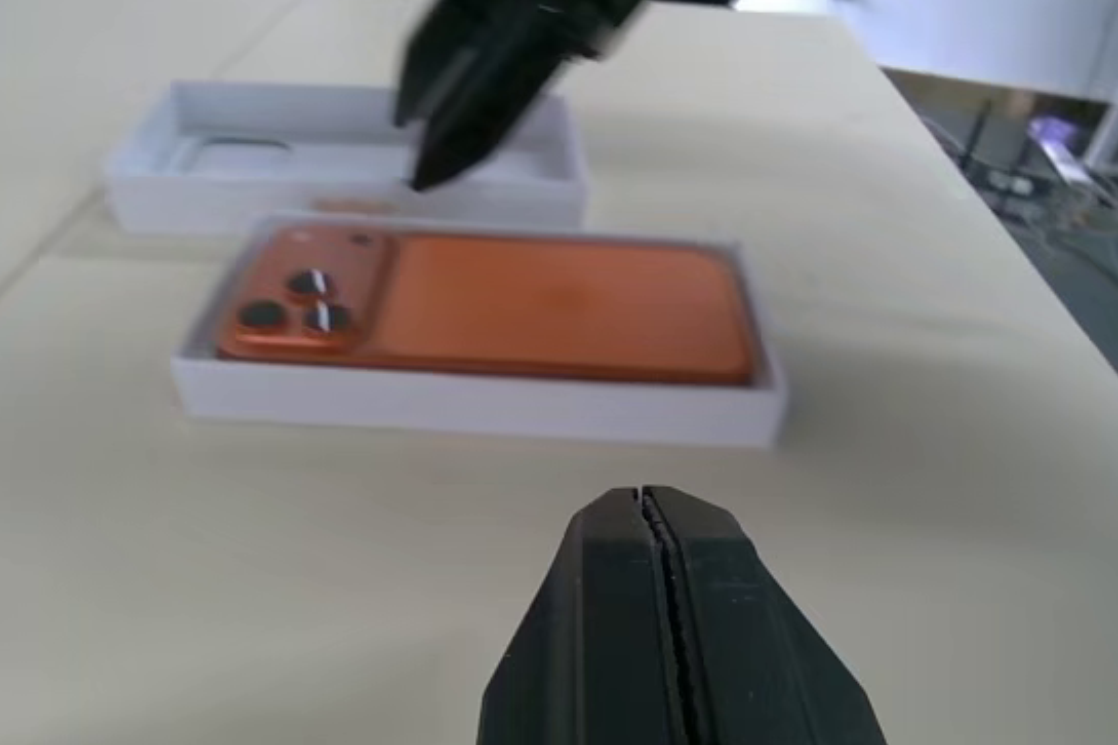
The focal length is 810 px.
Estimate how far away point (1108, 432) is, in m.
0.255
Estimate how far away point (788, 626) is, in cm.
6.8
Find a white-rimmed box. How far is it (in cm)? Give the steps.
Location: (224, 157)
Opposite edges: (109, 159), (583, 159)
Size in the image = 583 - 109 = 474 px
Actual size ≈ 18.4 cm
Distance from the camera = focal length · actual size / size in the image = 810 · 18.4 / 474 = 31.4 cm
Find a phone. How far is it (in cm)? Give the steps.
Location: (351, 296)
Opposite edges: (235, 288), (747, 317)
Size in the image = √((747 - 235)² + (317 - 288)²) = 513 px
Actual size ≈ 16.0 cm
Distance from the camera = focal length · actual size / size in the image = 810 · 16.0 / 513 = 25.3 cm
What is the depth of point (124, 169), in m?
0.298
